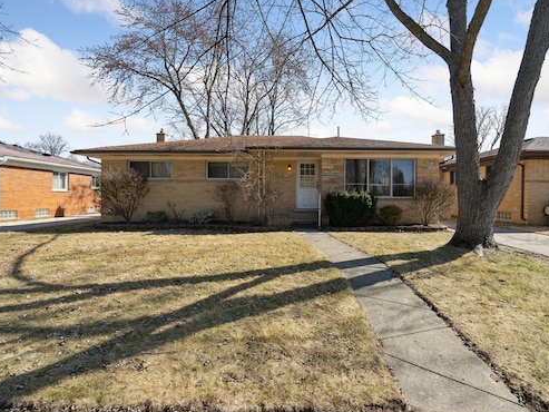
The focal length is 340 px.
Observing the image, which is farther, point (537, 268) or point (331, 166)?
point (331, 166)

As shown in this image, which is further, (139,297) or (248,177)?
(248,177)

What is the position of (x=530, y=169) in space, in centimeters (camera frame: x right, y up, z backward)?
(1115, 158, -1452)

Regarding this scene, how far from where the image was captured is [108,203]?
13.2 meters

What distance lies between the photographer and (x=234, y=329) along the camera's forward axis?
3754 mm

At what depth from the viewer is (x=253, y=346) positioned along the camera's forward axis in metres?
3.37

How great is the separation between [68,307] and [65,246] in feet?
16.6

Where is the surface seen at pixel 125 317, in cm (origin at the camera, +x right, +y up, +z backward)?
(-174, -130, -409)

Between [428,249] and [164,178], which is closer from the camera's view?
[428,249]

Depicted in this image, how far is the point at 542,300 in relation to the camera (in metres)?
4.68

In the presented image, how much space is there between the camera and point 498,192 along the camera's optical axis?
7067mm

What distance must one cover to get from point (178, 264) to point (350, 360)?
14.1 ft

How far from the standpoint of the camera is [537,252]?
26.7 feet

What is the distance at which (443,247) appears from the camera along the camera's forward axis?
25.0 feet

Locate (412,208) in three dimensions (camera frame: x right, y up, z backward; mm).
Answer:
(5194, -98, -12716)

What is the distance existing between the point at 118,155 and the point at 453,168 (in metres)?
16.9

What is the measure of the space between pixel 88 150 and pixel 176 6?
10.2 m

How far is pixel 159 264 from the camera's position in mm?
6634

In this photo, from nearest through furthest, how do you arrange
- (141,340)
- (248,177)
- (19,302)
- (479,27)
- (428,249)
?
(141,340) → (19,302) → (479,27) → (428,249) → (248,177)

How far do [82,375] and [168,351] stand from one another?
0.70m

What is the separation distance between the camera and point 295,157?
13454 mm

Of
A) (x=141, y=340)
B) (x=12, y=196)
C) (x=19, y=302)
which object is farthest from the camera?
(x=12, y=196)

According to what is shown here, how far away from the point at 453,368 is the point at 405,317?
1.06 m
